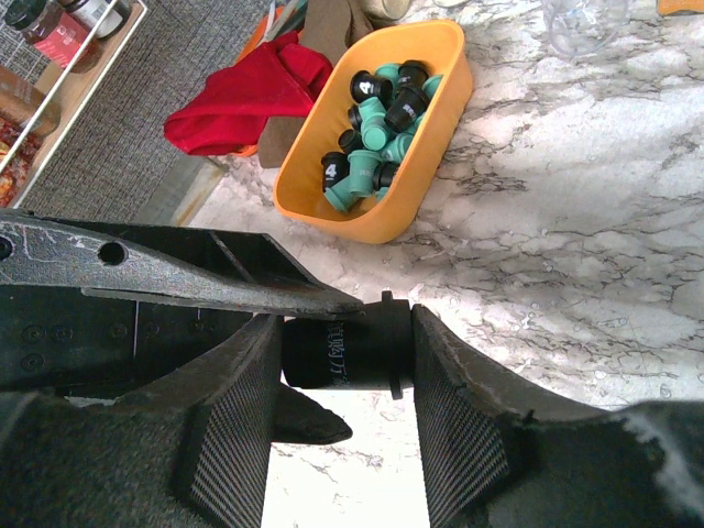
Depth reading at pixel (370, 48) (centimetres)? -> 48.8 cm
Report the depth value at pixel (683, 102). (Unit: centimetres) -> 34.0 cm
what depth is pixel (254, 169) at
(Unit: centimetres) -> 63.1 cm
What's the distance from my viewpoint to pixel (248, 102) (centimetres)? -> 56.5 cm
Of pixel (579, 260) and pixel (421, 135), is the latter farther from the camera? -> Yes
